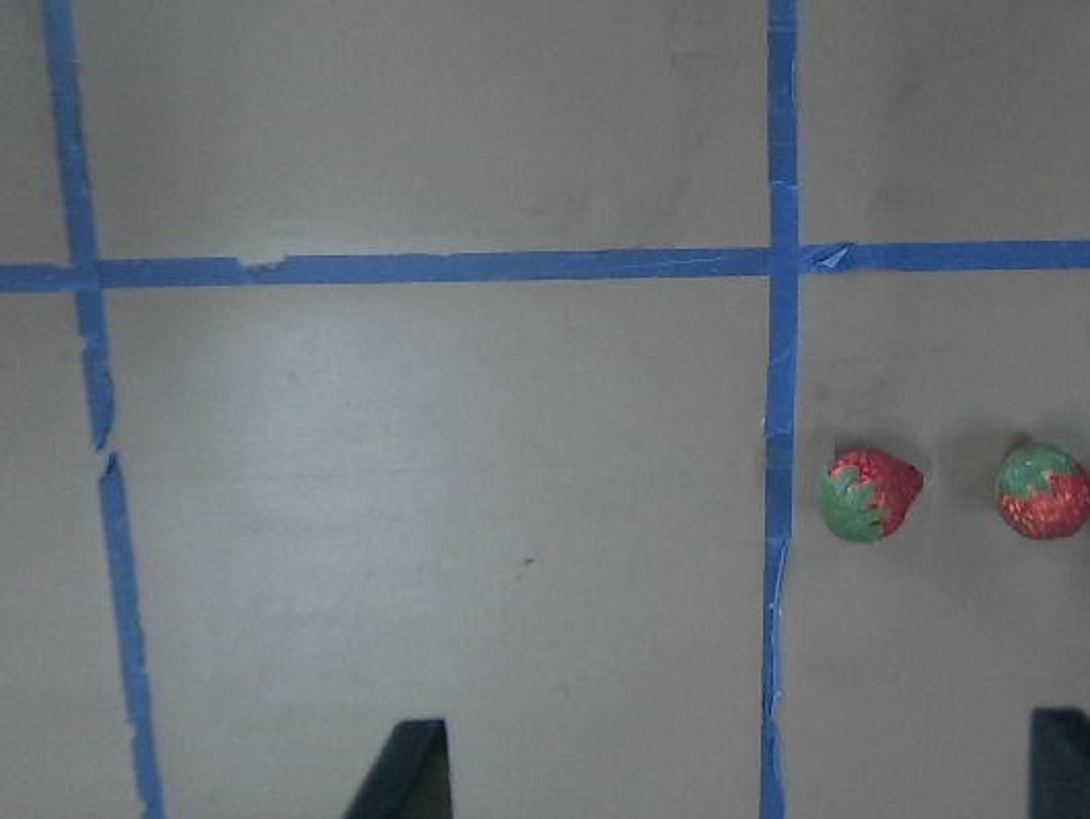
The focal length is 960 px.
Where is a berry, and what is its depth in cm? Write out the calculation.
Position in the image: (1045, 492)
Opposite edges: (1006, 456), (1077, 527)
Size in pixels = sqrt((1077 - 1006)**2 + (527 - 456)**2) = 100 px
True size ~ 3.2 cm
Distance = focal length * true size / size in pixels = 960 * 3.2 / 100 = 30.7 cm
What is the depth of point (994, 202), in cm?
32.7
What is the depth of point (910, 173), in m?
0.325
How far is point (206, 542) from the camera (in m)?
0.351
